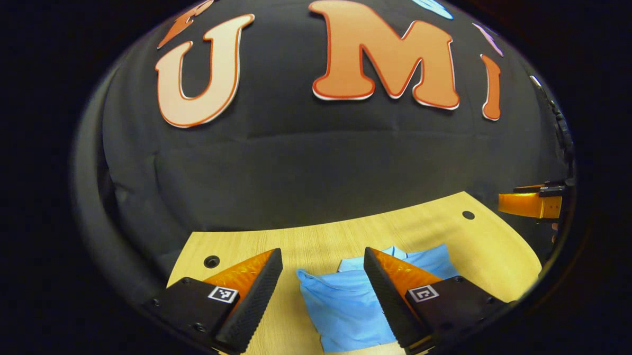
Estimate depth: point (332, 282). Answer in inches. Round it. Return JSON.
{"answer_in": 11}

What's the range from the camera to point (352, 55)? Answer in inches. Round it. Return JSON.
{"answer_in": 9}

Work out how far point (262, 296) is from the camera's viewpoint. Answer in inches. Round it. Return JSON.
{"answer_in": 3}

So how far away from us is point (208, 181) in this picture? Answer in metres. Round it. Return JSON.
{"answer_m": 0.37}

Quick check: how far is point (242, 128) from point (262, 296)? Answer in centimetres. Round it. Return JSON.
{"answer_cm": 33}

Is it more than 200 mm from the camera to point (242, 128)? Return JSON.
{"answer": true}

